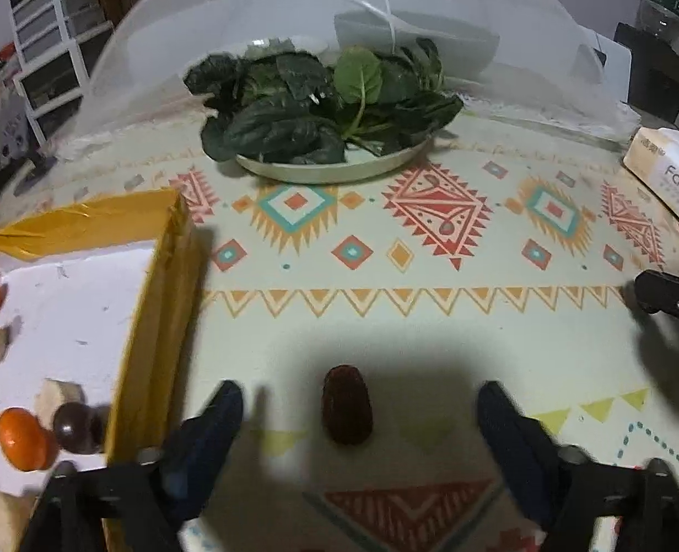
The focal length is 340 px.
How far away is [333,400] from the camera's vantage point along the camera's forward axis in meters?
0.12

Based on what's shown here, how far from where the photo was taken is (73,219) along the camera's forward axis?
0.549 ft

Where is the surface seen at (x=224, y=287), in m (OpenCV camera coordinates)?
(-0.062, 0.005, 0.174)

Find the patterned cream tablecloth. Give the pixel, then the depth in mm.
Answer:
[419, 261], 180 mm

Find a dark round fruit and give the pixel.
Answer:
(80,426)

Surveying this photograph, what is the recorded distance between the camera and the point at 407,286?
0.560 feet

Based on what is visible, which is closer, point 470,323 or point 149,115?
point 470,323

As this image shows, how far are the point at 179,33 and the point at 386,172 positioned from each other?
324 millimetres

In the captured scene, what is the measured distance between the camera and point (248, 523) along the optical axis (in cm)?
10.3

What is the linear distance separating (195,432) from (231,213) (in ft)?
0.52

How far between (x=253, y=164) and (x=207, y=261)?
0.07 meters

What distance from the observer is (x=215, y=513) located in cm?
10.5

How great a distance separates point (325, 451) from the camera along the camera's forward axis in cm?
12.2

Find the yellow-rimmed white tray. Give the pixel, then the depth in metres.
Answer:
[144, 316], 0.116 metres

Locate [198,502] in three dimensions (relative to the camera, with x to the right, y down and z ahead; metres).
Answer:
(-0.037, 0.057, 0.067)

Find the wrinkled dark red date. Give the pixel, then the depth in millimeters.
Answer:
[346, 412], 115 millimeters

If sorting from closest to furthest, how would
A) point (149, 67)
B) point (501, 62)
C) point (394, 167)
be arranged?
point (394, 167), point (501, 62), point (149, 67)

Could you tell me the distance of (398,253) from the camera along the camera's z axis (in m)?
0.18

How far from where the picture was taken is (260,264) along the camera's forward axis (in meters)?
0.18

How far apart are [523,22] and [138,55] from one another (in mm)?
443

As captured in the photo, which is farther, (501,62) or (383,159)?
(501,62)
